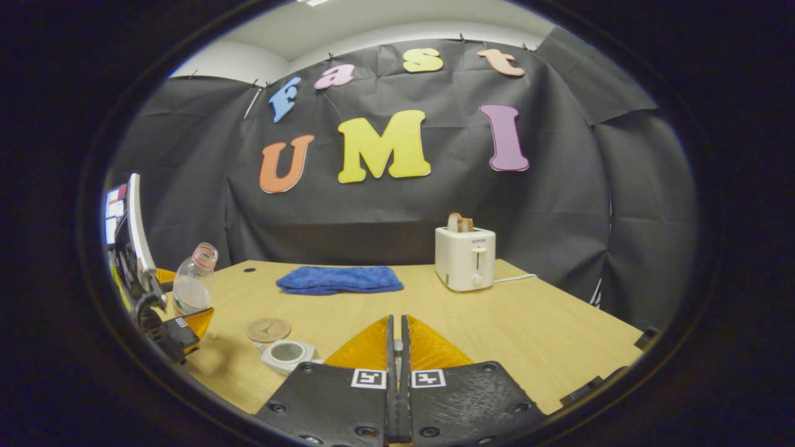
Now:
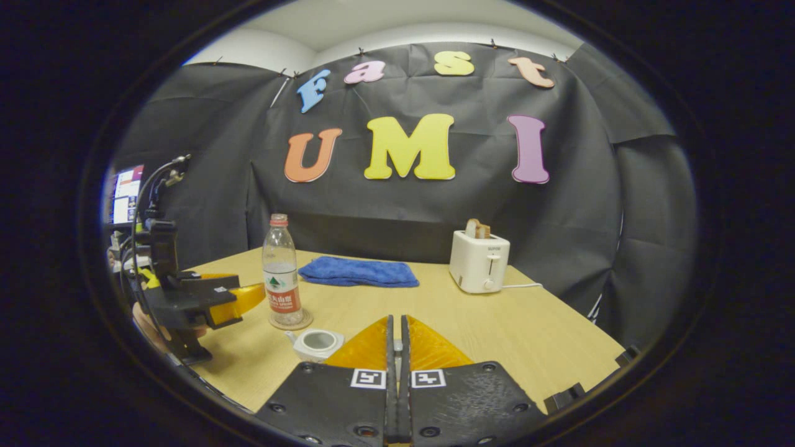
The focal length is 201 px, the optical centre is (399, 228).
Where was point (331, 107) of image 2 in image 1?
[303, 113]
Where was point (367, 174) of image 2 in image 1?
[342, 178]
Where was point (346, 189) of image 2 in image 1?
[321, 196]
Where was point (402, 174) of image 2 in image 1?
[377, 174]
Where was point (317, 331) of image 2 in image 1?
[286, 343]
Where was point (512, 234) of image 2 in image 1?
[497, 226]
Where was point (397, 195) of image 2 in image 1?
[373, 196]
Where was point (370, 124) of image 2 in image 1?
[341, 127]
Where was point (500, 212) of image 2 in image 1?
[482, 204]
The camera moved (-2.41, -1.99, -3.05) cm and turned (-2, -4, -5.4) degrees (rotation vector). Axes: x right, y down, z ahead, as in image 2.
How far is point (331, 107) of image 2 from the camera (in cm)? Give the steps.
Match in image 1: (303, 113)
Lens distortion: too large to triangulate
Depth by eye: about 82.7 cm
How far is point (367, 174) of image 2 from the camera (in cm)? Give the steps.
Match in image 1: (342, 178)
Lens distortion: too large to triangulate
Depth by eye: about 76.9 cm
